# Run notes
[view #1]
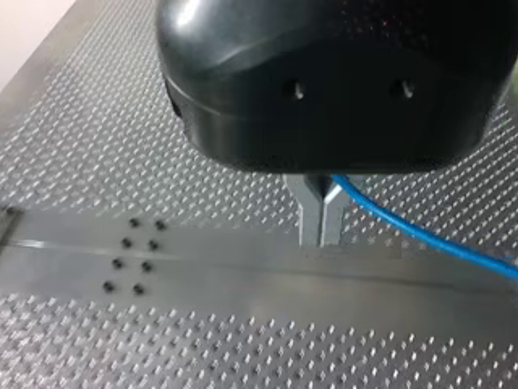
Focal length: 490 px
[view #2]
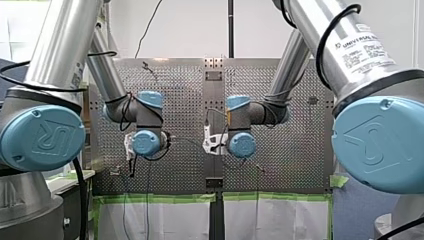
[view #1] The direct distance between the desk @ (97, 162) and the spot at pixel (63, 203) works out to eight centimetres.
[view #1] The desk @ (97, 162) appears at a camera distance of sixty-five centimetres.
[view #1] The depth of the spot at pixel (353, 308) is fifty centimetres.
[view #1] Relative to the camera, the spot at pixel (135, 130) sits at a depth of seventy centimetres.
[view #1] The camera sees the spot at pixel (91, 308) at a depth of forty-nine centimetres.
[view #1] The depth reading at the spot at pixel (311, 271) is fifty-four centimetres.
